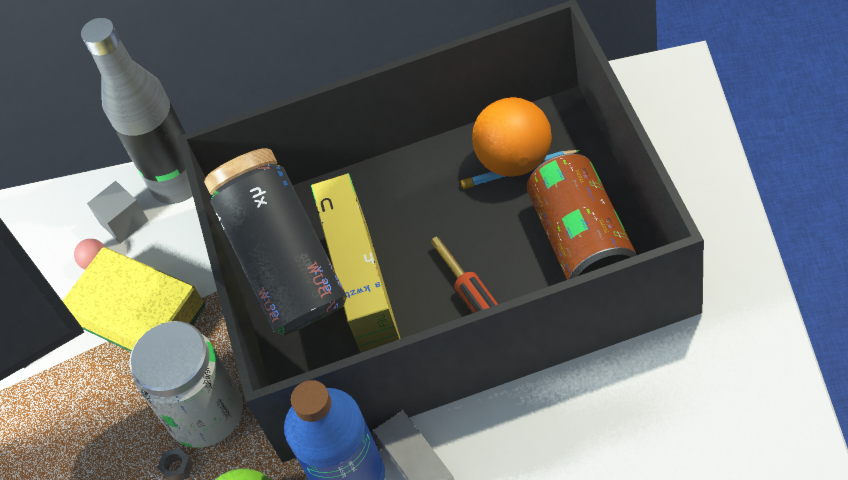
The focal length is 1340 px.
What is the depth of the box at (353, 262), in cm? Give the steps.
Actual span: about 3.8 cm
Edge pixels: (334, 269), (375, 256)
Span in the image = sqrt((375 - 334)^2 + (269 - 256)^2) = 43 px
Distance from the camera = focal length * actual span / span in the image = 1340 * 3.8 / 43 = 118.4 cm
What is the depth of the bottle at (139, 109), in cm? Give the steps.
Actual span: about 5.8 cm
Edge pixels: (112, 124), (166, 95)
Span in the image = sqrt((166 - 112)^2 + (124 - 95)^2) = 61 px
Distance from the camera = focal length * actual span / span in the image = 1340 * 5.8 / 61 = 127.4 cm
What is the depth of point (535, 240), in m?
1.279
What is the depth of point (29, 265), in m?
1.076
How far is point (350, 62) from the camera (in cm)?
176.0
